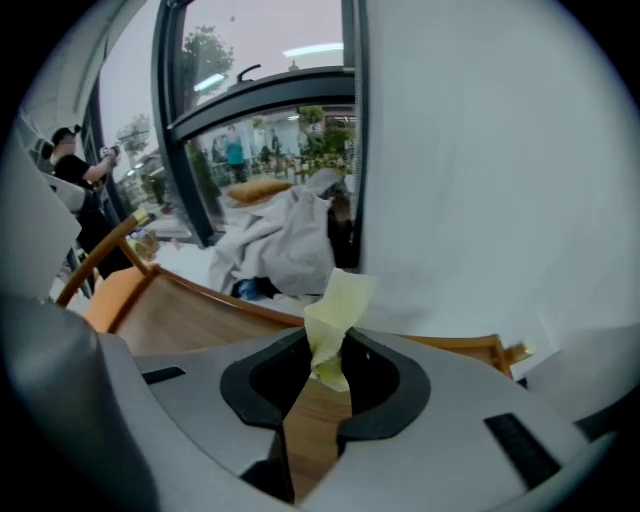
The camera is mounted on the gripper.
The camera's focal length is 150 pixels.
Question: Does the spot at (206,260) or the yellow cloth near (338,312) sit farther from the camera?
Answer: The spot at (206,260)

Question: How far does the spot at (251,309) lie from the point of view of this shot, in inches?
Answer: Around 7.0 inches

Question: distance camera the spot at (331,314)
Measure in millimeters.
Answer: Around 98 millimeters

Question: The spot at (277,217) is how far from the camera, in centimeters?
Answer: Around 52.8 centimeters

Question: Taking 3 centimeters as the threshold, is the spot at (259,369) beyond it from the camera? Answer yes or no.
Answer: Yes

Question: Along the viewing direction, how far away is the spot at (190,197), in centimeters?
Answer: Around 63.3 centimeters

